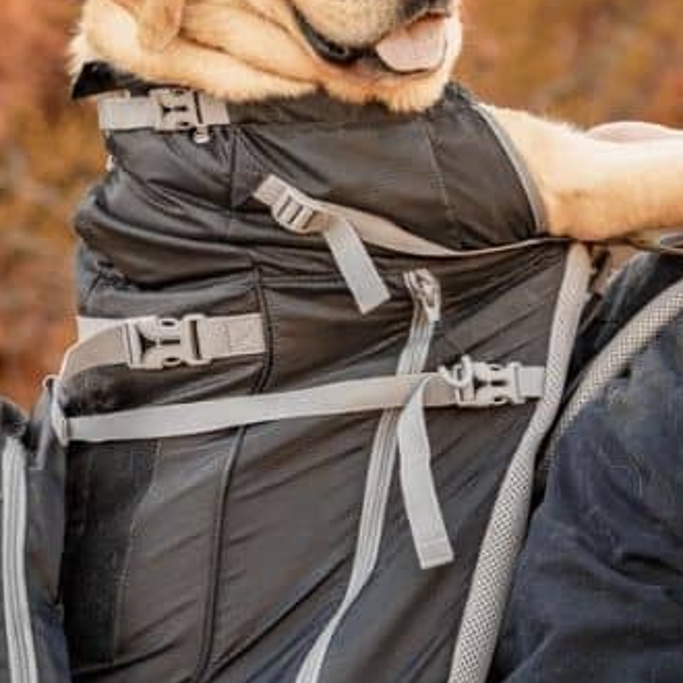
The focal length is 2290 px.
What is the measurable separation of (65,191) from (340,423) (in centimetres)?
548

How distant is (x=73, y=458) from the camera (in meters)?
2.39

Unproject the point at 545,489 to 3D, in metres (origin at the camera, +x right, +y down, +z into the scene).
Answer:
(0.20, 0.15, 2.28)

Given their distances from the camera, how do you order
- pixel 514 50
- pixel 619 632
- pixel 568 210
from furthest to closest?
pixel 514 50 > pixel 568 210 > pixel 619 632

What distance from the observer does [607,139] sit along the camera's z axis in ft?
9.18

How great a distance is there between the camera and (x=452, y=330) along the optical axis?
233cm

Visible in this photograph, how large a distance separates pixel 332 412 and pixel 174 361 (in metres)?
0.17

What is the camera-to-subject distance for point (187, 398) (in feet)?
7.62

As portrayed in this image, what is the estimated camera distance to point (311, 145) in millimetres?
2345

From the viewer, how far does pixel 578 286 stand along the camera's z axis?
8.08 ft

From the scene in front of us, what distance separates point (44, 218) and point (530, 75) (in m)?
1.68

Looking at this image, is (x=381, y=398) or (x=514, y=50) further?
(x=514, y=50)

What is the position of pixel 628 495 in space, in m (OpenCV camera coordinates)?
(0.27, 0.14, 2.14)

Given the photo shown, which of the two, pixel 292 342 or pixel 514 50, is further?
pixel 514 50

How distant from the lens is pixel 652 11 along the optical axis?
801 centimetres

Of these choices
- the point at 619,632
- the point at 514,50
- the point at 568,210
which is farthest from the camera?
the point at 514,50

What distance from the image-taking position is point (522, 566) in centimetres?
221

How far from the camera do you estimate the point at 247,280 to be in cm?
230

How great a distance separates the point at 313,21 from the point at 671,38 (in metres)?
5.57

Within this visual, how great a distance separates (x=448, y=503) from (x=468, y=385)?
119 mm

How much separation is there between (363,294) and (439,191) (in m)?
0.15

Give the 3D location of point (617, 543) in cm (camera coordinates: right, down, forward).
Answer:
(26, 19, 213)

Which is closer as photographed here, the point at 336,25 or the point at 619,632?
the point at 619,632
